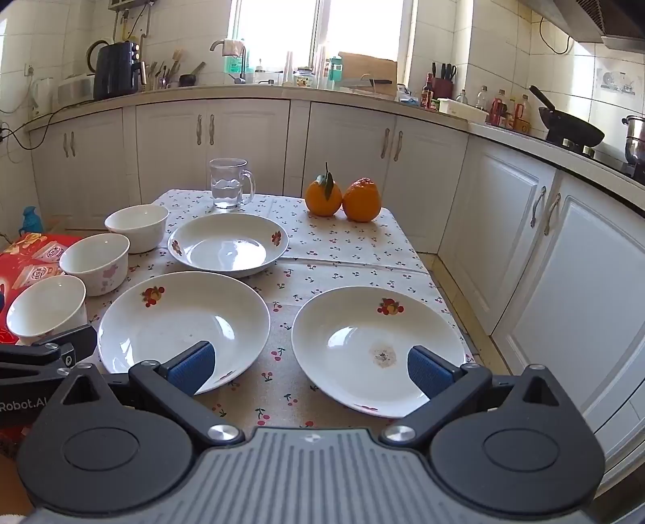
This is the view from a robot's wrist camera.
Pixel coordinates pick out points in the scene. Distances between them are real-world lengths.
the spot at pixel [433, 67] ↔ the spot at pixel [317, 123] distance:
0.89 m
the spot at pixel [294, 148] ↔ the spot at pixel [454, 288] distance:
0.98 m
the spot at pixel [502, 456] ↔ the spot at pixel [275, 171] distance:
1.36 m
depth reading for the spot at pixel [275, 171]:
1.29 m
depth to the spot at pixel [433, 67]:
1.33 m
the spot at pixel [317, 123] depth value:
1.17 m
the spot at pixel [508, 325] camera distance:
0.90 m
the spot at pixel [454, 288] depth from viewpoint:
1.32 m
